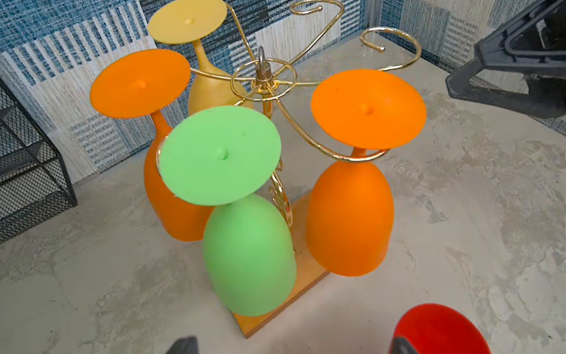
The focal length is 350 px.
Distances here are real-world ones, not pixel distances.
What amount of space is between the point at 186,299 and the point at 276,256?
29.5 cm

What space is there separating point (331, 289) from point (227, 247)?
0.286 m

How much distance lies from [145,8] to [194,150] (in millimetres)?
492

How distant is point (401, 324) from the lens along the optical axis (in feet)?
1.054

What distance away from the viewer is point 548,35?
224 mm

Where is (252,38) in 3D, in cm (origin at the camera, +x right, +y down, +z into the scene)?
(-6.8, -29.0, 76.3)

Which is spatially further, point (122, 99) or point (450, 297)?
point (450, 297)

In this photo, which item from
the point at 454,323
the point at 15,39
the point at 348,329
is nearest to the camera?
the point at 454,323

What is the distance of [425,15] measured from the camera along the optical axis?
814mm

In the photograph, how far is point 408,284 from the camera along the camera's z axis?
1.663 ft

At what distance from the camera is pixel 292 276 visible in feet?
1.061

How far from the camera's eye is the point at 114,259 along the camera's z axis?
0.575 meters

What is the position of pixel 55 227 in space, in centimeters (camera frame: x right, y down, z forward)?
(-39.8, 8.2, 62.5)

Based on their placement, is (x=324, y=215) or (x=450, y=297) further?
(x=450, y=297)

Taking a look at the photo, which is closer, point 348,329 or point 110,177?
point 348,329

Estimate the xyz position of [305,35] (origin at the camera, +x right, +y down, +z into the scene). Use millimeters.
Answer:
(55, -330, 849)

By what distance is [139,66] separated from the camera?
0.281 m

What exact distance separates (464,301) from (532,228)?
0.559 ft

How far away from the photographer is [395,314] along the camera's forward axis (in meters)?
0.483

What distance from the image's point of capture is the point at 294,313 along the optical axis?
0.499 meters

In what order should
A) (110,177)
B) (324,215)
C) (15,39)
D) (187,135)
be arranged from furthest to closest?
(110,177) → (15,39) → (324,215) → (187,135)

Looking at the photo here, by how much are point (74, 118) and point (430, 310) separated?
24.96 inches

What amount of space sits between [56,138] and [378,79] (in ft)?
2.006
